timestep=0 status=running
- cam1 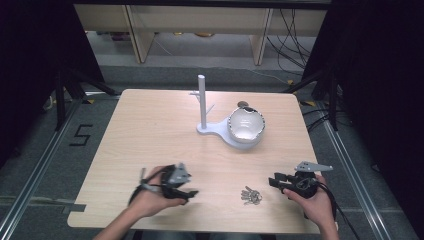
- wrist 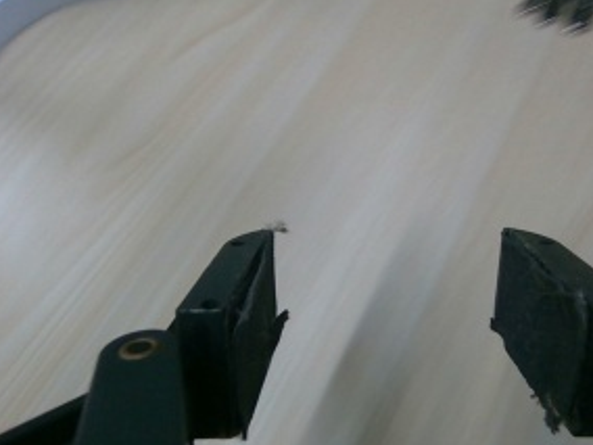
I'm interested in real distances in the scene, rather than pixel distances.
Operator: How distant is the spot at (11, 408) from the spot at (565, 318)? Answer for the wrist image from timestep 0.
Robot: 0.171 m
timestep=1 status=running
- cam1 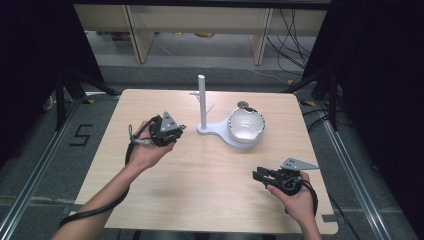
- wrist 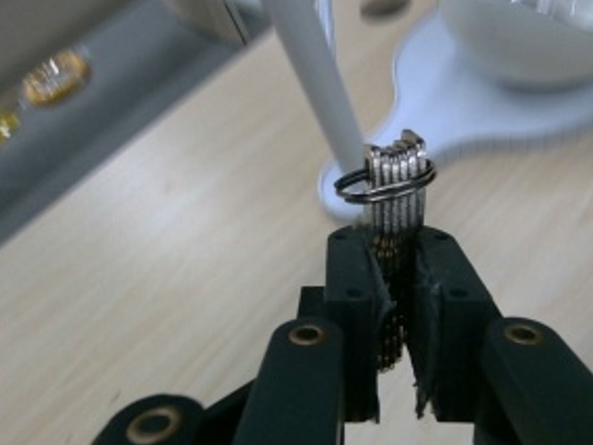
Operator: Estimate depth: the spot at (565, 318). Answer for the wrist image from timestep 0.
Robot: 0.070 m
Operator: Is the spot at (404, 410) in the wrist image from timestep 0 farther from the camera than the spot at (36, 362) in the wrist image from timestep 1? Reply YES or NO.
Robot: NO
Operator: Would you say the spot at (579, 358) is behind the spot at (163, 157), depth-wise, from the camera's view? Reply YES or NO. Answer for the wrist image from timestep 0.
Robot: NO
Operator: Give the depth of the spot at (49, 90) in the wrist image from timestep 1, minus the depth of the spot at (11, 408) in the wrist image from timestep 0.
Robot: 1.535 m
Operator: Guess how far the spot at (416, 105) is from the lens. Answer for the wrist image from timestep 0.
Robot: 0.183 m
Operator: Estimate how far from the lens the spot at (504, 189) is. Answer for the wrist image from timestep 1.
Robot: 0.258 m
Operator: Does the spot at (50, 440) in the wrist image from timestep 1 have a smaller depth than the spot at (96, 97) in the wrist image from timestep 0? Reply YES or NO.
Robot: NO
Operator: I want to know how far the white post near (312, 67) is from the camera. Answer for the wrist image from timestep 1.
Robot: 0.208 m
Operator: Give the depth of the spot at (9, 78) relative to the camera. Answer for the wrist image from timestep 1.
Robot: 1.267 m
